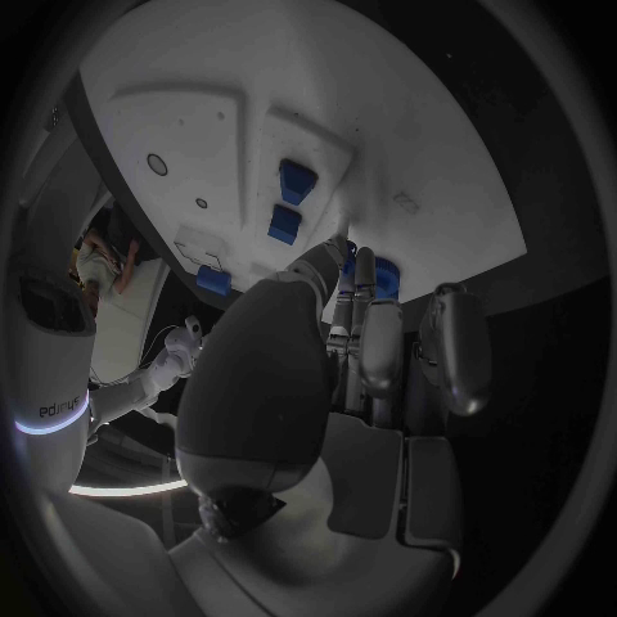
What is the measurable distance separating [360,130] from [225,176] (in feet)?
0.306

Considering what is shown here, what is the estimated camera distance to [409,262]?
14.9 centimetres

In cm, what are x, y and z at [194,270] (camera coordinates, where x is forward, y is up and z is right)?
(31.3, 6.4, -24.3)

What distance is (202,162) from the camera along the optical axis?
0.302 feet

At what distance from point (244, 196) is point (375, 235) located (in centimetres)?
11.3

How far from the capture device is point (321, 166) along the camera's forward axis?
87 mm

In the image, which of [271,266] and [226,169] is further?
[271,266]

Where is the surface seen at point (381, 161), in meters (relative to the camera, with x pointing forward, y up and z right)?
(0.082, 0.068, 0.040)

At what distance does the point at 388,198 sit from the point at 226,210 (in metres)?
0.132

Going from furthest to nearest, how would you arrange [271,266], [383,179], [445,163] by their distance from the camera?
[271,266]
[383,179]
[445,163]

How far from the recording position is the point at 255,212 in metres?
0.145

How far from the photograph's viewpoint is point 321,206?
4.51 inches

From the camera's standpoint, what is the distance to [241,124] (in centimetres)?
7.3

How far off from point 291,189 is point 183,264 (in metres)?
0.334

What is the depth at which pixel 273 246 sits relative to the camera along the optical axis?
172mm

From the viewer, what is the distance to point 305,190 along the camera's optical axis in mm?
90

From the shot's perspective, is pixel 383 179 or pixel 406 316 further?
pixel 406 316

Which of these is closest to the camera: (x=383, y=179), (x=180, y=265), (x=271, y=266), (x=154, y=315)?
(x=383, y=179)

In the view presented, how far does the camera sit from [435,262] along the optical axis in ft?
0.446

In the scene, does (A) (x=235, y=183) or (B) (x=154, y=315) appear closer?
(A) (x=235, y=183)

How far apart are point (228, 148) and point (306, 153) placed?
0.050 m

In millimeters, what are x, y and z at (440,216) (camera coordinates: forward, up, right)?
(96, 52, 92)
